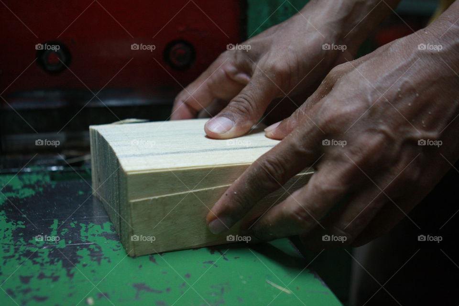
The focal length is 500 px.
Input: How much distance separates the camera from the wooden block at (x=171, y=180), in metres?
Output: ~0.298 metres
Input: Determine whether the black circular part at (x=53, y=56) is narrower than 0.08 metres.
Output: Yes
